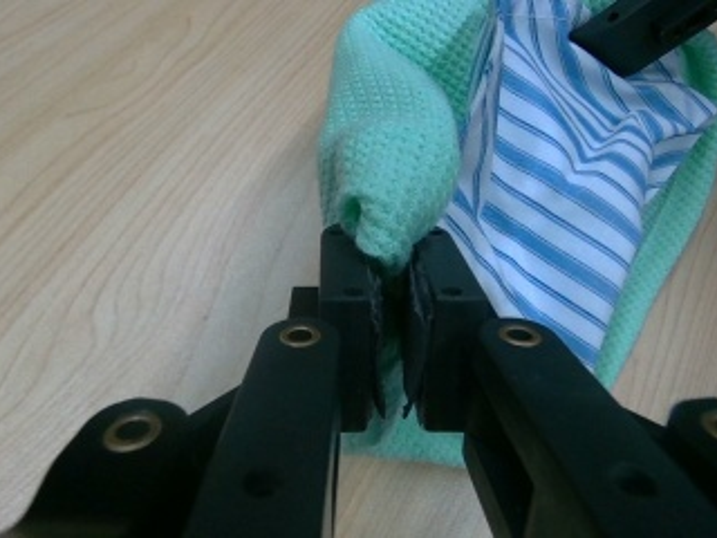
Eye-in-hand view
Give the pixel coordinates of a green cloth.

(388, 146)

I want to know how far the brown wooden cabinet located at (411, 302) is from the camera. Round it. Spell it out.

Not found

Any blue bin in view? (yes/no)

No

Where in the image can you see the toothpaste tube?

No toothpaste tube in view

